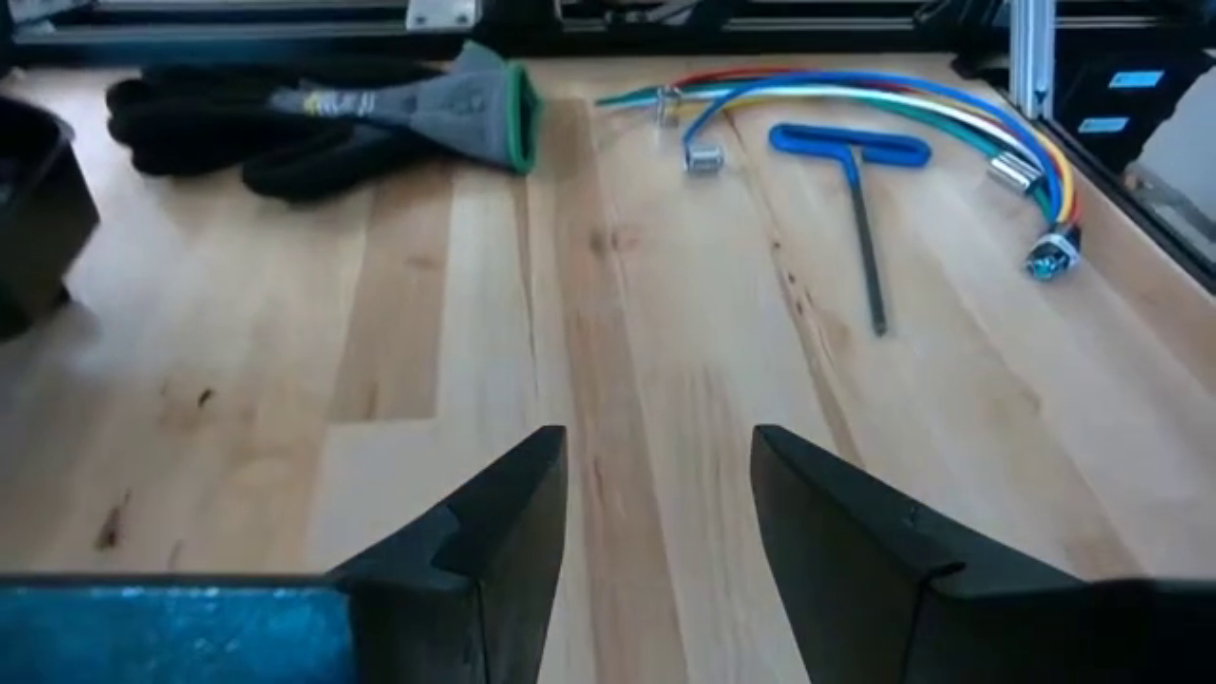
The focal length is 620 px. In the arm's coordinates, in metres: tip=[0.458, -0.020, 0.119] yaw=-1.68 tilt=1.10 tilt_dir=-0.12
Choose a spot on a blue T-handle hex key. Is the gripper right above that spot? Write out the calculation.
Blue T-handle hex key: pixel (897, 151)
Spot straight below the gripper: (640, 665)
Gap right in the image ≈ 0.177 m
Gap up in the image ≈ 0.305 m
Image right, in the arm's axes = (cos(yaw), sin(yaw)) = (cos(-1.68), sin(-1.68)) = (-0.109, -0.994)
Image up, in the arm's axes = (-sin(yaw), cos(yaw)) = (0.994, -0.109)
Move = gap right × image right + gap up × image up = 0.177 × (-0.109, -0.994) + 0.305 × (0.994, -0.109) = (0.284, -0.209) m
New position = tip + move = (0.458, -0.020) + (0.284, -0.209) = (0.742, -0.229) m
Length of the move = √(0.284² + (-0.209)²) = 0.353 m
Lined up (within 0.02 m)? 0.353 ≥ 0.02, so no
